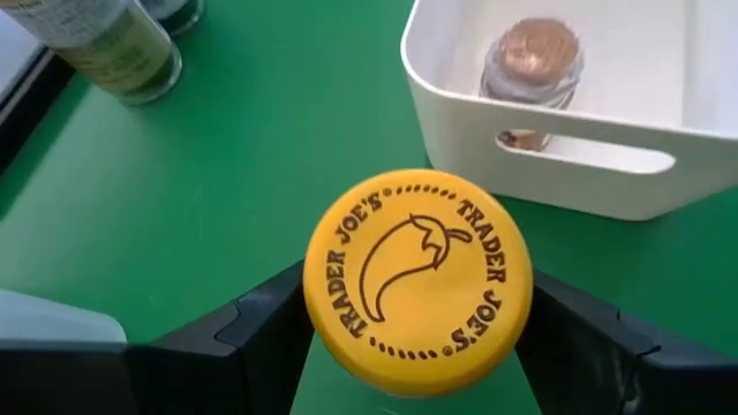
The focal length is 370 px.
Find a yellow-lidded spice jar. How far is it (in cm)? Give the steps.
Pixel: (418, 280)
Opposite edges: (380, 175), (456, 390)
Size in the image = sqrt((456 - 380)**2 + (390 - 175)**2) = 228 px
Actual size ~ 4.6 cm
Distance from the camera = focal length * actual size / size in the image = 370 * 4.6 / 228 = 7.5 cm
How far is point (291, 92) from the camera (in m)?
0.241
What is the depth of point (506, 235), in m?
0.076
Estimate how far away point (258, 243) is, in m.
0.205
